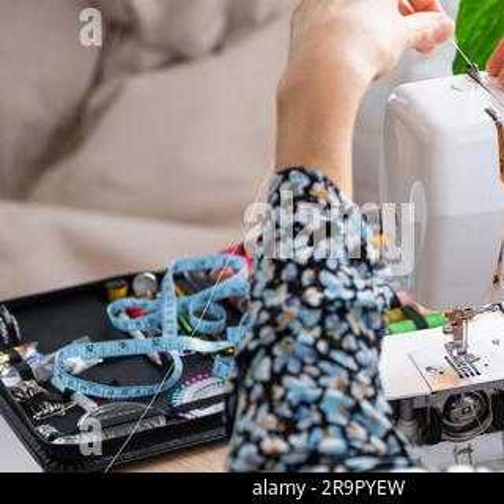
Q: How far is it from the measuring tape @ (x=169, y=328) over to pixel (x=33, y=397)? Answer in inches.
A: 5.7 in
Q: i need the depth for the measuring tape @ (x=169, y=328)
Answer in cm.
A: 142.7 cm
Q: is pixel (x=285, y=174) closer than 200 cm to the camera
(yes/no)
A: yes
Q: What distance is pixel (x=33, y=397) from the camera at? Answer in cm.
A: 134.3 cm
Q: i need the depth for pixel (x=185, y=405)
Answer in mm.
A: 1330 mm
